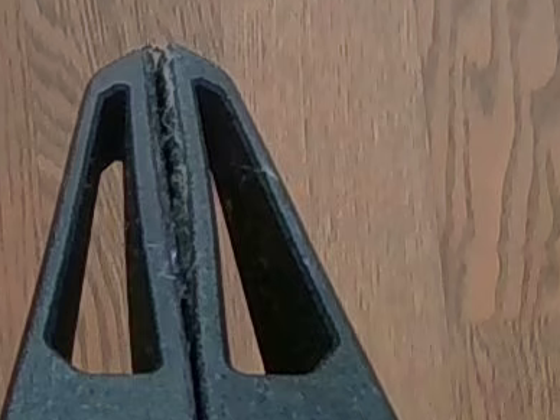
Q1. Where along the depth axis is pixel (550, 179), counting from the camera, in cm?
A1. That's 63.3 cm.

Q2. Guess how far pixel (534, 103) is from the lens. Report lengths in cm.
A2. That's 62.9 cm.

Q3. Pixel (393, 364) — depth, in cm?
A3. Close to 61.8 cm.

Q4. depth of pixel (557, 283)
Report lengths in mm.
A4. I'd say 636 mm.

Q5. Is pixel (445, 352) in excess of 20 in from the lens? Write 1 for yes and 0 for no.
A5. 1

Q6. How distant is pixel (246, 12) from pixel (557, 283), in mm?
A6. About 259 mm.

